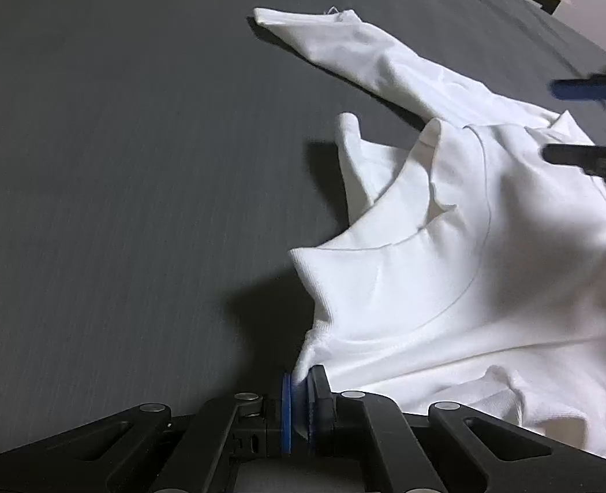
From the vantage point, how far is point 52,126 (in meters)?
0.211

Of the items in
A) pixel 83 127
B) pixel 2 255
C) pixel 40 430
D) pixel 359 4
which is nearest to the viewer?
pixel 40 430

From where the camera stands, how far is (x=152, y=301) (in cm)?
17.9

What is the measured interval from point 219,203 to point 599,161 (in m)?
0.217

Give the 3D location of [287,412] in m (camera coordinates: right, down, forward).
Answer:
(-0.004, 0.042, 0.106)

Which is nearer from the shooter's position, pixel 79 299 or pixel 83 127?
pixel 79 299

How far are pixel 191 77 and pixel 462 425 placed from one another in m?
0.254

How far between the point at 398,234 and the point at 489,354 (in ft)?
0.241

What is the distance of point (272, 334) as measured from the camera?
0.188 m

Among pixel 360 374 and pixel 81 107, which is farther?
pixel 81 107

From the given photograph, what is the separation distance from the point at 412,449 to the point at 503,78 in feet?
1.393

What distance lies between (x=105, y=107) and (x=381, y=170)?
0.164m

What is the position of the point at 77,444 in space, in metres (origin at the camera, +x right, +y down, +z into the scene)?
(-0.044, 0.038, 0.071)

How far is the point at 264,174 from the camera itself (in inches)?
9.16

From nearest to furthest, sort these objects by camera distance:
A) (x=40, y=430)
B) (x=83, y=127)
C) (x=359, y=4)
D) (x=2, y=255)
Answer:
1. (x=40, y=430)
2. (x=2, y=255)
3. (x=83, y=127)
4. (x=359, y=4)

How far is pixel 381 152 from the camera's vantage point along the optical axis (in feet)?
0.814

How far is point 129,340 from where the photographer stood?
16.8 centimetres

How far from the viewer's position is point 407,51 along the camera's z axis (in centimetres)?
32.5

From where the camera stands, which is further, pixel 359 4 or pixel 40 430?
pixel 359 4

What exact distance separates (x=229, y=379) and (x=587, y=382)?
0.191 meters

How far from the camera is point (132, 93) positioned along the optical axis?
239 millimetres

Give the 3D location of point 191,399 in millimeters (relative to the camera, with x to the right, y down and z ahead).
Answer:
(-45, 61, 163)

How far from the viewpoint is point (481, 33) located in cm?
44.0
